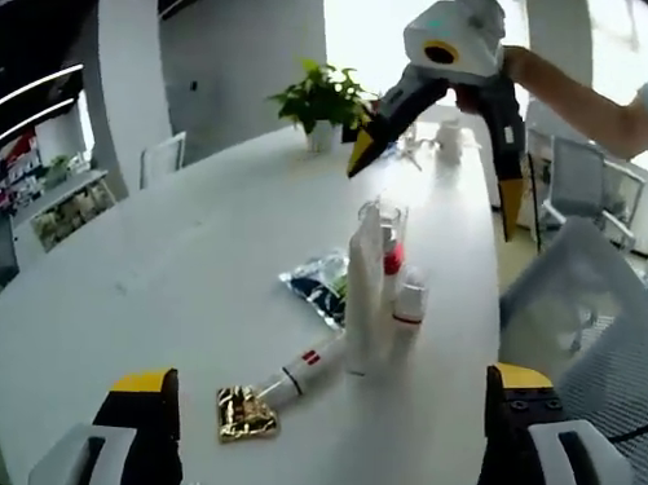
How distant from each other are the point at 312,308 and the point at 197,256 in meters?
0.260

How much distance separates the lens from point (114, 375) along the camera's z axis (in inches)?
9.97

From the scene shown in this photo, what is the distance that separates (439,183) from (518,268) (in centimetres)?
113.7

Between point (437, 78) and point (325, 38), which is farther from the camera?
point (325, 38)

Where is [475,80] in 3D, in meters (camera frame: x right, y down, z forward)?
(0.121, -0.131, 0.167)

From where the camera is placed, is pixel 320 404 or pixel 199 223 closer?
pixel 320 404

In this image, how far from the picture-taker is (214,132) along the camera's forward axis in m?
2.668

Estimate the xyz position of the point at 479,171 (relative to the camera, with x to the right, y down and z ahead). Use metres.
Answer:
(0.521, -0.243, 0.795)

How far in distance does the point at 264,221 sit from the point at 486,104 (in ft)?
1.561

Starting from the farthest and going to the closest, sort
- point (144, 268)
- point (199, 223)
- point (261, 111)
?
point (261, 111) → point (199, 223) → point (144, 268)

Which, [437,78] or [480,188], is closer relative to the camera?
[437,78]

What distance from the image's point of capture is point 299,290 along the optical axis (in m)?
0.379

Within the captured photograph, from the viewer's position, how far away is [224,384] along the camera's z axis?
260 mm

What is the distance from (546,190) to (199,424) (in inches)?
92.26

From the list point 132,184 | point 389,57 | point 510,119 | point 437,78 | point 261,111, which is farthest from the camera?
point 261,111

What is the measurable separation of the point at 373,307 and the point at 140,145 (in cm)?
273.4

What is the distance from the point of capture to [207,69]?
7.476 ft

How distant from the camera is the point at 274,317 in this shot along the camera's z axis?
34.4 centimetres

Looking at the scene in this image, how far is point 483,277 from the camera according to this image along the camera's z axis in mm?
373

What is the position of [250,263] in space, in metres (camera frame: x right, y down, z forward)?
(-0.123, 0.034, 0.447)

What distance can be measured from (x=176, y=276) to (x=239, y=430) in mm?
306

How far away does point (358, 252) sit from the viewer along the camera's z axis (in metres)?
0.152

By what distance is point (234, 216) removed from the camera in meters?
0.601
